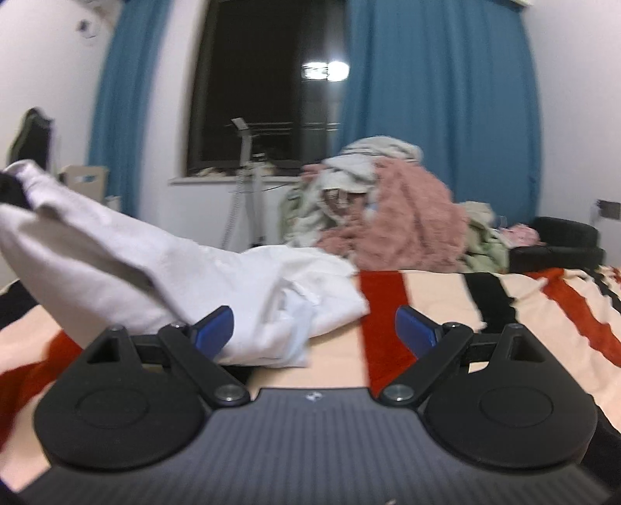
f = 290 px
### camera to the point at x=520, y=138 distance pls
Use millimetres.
roughly 1468 millimetres

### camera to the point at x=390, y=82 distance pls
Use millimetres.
roughly 1466 millimetres

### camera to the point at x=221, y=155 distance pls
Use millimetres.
roughly 1753 millimetres

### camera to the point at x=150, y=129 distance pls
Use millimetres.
roughly 1606 millimetres

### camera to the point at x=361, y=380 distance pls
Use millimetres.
roughly 271 millimetres

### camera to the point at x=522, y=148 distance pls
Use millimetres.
roughly 1482 millimetres

